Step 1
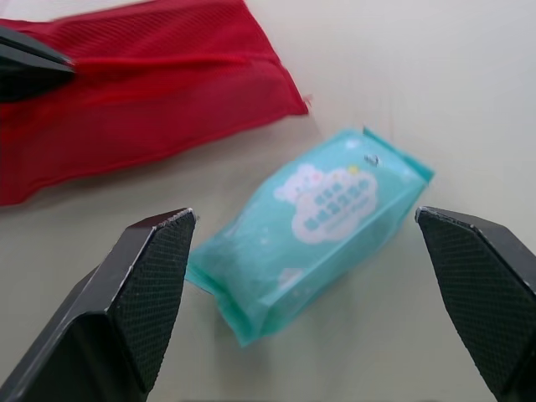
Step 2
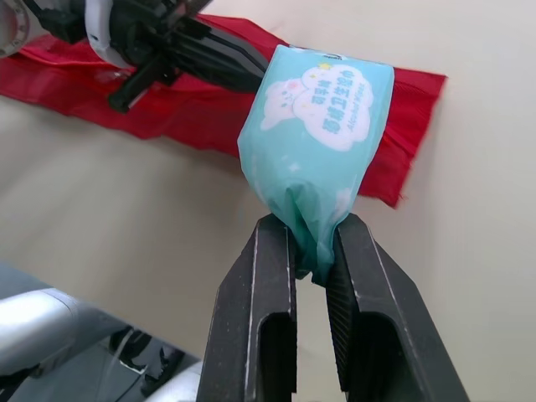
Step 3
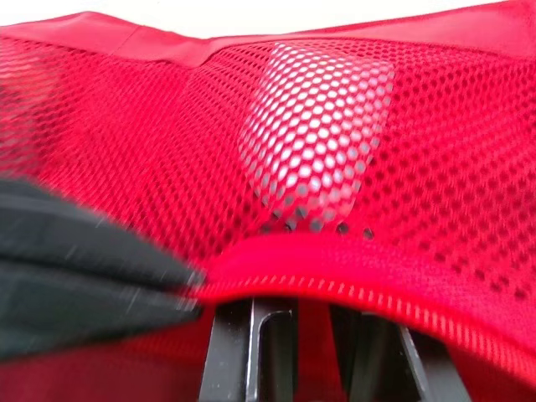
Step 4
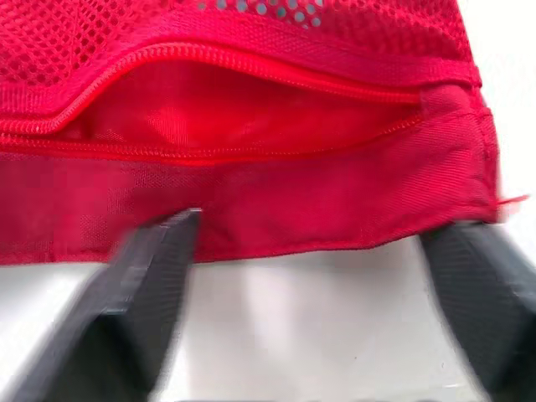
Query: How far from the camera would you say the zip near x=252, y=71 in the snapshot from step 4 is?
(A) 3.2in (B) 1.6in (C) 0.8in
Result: (A)
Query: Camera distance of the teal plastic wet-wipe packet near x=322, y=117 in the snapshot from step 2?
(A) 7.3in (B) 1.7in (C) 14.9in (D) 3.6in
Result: (D)
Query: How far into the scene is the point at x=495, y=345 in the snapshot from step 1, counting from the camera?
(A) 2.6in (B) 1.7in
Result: (A)
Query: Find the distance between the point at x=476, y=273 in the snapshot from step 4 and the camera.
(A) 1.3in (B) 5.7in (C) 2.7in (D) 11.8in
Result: (C)
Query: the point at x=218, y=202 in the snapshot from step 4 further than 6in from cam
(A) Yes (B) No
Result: (B)
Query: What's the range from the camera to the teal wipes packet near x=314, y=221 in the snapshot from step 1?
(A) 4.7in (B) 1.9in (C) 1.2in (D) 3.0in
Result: (A)
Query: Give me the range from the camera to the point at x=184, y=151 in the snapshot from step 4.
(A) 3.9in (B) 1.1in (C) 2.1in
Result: (A)
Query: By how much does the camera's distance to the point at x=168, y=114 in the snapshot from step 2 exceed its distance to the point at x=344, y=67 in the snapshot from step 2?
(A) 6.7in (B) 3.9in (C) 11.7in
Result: (A)
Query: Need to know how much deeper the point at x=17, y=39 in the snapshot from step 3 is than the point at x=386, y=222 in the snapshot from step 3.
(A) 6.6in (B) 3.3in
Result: (B)
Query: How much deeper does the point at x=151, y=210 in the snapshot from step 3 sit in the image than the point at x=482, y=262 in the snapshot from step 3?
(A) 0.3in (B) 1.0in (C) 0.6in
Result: (B)
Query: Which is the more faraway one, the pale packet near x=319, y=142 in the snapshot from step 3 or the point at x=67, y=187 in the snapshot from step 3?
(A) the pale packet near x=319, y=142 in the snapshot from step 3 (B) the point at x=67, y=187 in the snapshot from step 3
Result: (B)
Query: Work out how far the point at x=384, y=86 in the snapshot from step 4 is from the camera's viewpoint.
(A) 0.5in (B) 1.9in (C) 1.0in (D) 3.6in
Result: (D)
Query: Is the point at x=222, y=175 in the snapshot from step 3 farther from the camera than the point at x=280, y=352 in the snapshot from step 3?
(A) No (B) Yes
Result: (B)
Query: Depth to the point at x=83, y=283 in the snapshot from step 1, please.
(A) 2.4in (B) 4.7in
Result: (A)
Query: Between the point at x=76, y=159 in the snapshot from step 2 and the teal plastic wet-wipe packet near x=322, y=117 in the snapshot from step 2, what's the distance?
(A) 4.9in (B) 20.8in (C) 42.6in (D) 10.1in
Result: (D)
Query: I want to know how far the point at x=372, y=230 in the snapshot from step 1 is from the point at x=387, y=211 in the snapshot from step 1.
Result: 0.4in
